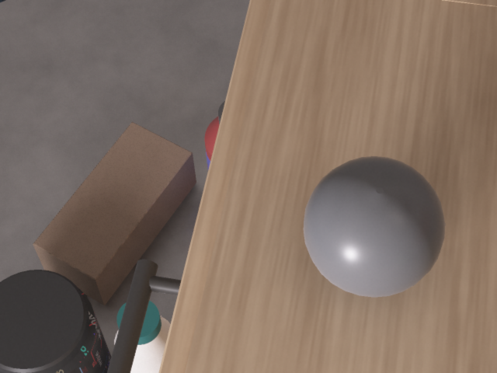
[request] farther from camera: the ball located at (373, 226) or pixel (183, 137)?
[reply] Pixel (183, 137) sits farther back.
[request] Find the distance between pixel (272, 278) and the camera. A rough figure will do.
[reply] 42 cm from the camera.
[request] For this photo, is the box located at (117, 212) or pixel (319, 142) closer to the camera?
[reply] Pixel (319, 142) is closer to the camera.
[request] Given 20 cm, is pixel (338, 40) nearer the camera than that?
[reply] No.
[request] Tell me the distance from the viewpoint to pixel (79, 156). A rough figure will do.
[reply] Approximately 93 cm.
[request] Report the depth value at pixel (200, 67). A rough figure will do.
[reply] The camera is 98 cm from pixel (200, 67).
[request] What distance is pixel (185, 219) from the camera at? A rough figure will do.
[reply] Somewhere near 89 cm.
